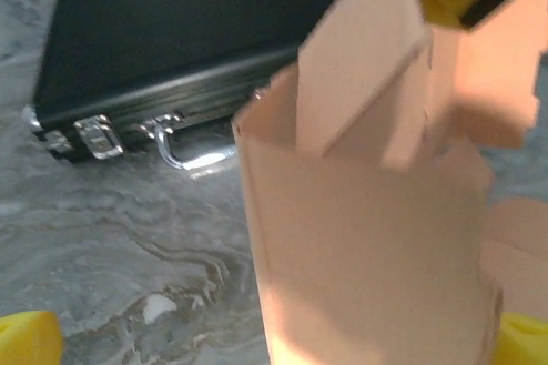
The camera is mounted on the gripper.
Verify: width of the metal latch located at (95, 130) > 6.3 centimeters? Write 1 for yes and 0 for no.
0

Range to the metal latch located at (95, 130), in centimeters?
33.7 centimeters, roughly.

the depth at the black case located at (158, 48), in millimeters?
Approximately 352 millimeters.

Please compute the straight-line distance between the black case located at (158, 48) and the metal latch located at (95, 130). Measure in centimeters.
roughly 8.3 centimeters

